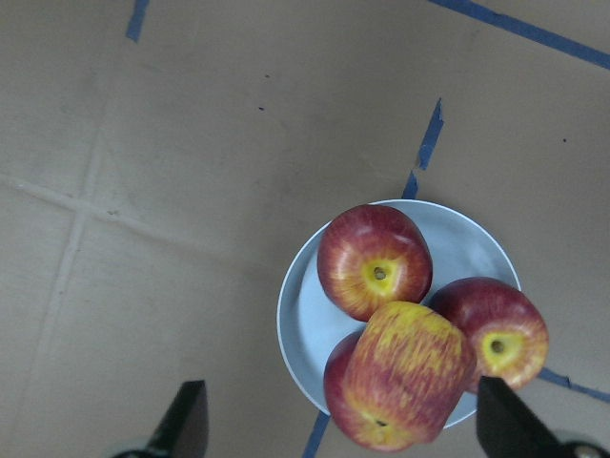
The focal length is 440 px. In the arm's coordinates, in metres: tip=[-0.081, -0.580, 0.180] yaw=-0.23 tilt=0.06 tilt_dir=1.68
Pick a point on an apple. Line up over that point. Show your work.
Apple: pixel (374, 255)
Spot straight below the gripper: (329, 294)
Gap right in the image ~ 0.026 m
Gap up in the image ~ 0.037 m
Image right, in the arm's axes = (cos(yaw), sin(yaw)) = (cos(-0.23), sin(-0.23)) = (0.974, -0.228)
Image up, in the arm's axes = (-sin(yaw), cos(yaw)) = (0.228, 0.974)
Move = gap right * image right + gap up * image up = 0.026 * (0.974, -0.228) + 0.037 * (0.228, 0.974) = (0.034, 0.030) m
Target = tip + move = (-0.081, -0.580) + (0.034, 0.030) = (-0.047, -0.550) m
Length of the move = sqrt(0.034**2 + 0.030**2) = 0.045 m
Lined up before the move (within 0.02 m)? 0.045 >= 0.02, so no
